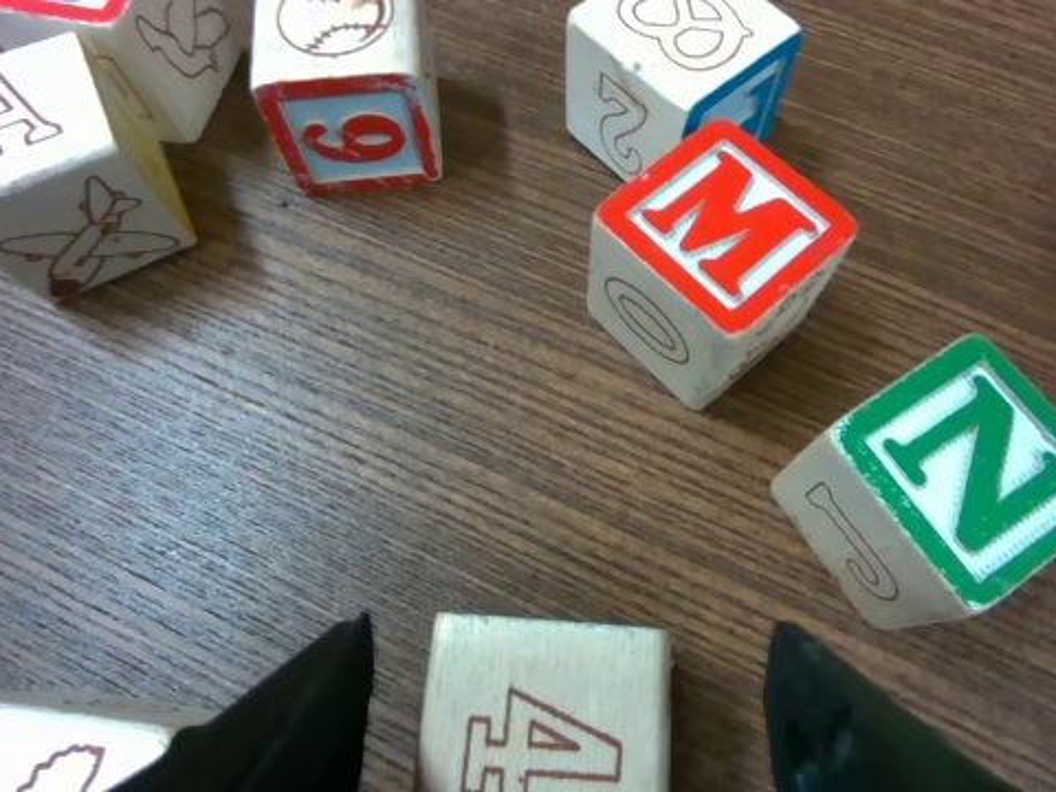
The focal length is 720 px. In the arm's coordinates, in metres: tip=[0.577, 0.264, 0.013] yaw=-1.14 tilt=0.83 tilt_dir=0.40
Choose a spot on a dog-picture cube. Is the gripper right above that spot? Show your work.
Dog-picture cube: at (49, 188)
Going straight down, the gripper lands at: (565, 656)
Offset right in the image ≈ -0.084 m
Offset up in the image ≈ 0.069 m
Image right, in the arm's axes = (cos(yaw), sin(yaw)) = (cos(-1.14), sin(-1.14)) = (0.418, -0.909)
Image up, in the arm's axes = (-sin(yaw), cos(yaw)) = (0.909, 0.418)
Move = offset right * image right + offset up * image up = -0.084 * (0.418, -0.909) + 0.069 * (0.909, 0.418) = (0.028, 0.105) m
New position = tip + move = (0.577, 0.264) + (0.028, 0.105) = (0.605, 0.369) m
Length of the move = sqrt(0.028^2 + 0.105^2) = 0.109 m
Lined up (within 0.02 m)? 0.109 >= 0.02, so no
